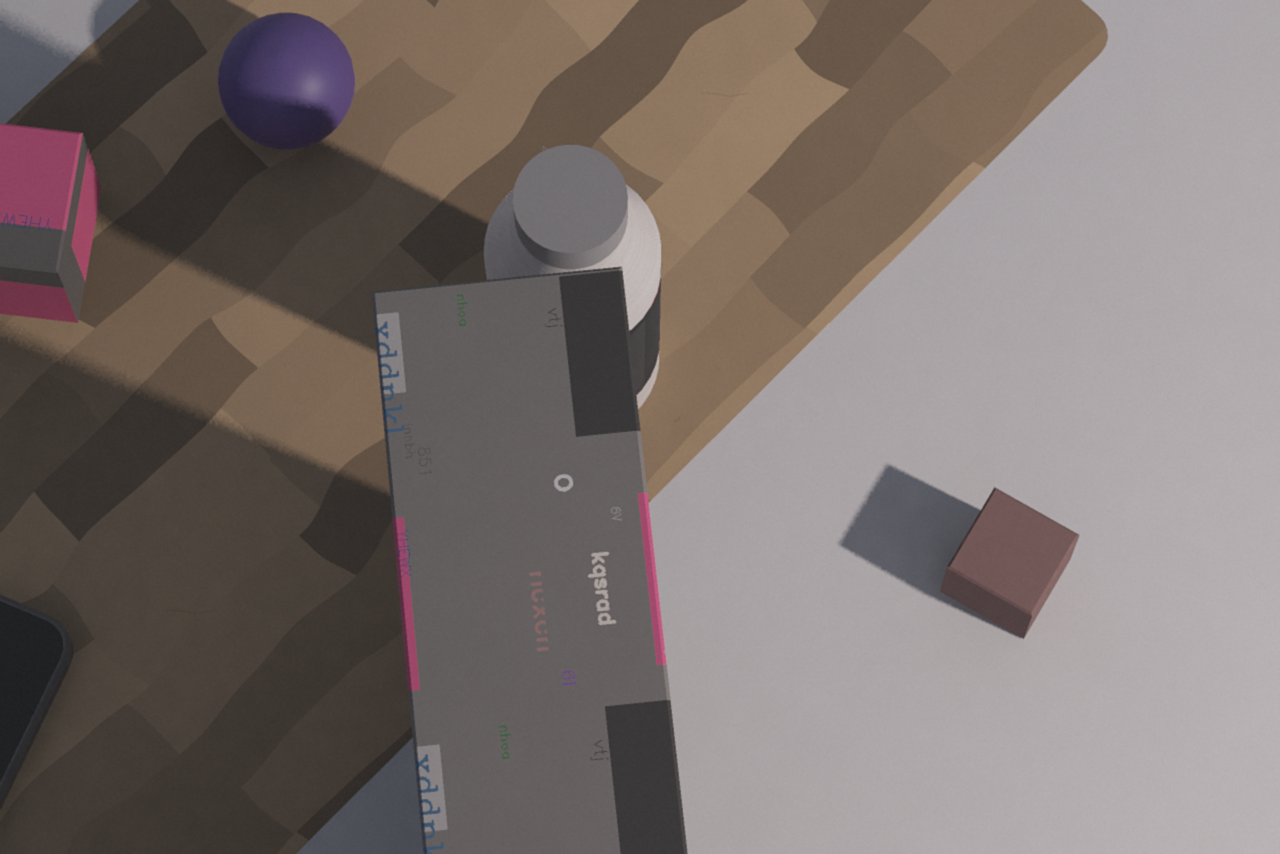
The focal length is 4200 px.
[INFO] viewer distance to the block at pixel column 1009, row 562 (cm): 117
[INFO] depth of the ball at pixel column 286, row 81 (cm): 120
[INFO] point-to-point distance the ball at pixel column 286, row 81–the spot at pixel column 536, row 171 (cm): 14
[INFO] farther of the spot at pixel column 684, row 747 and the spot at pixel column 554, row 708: spot at pixel column 684, row 747
